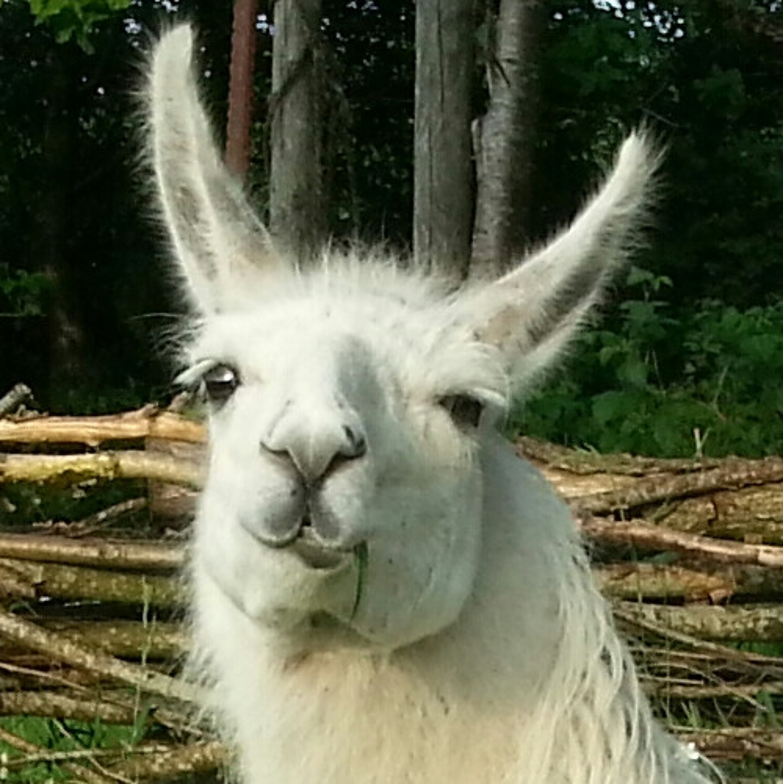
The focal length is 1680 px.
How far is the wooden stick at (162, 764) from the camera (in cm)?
435.5
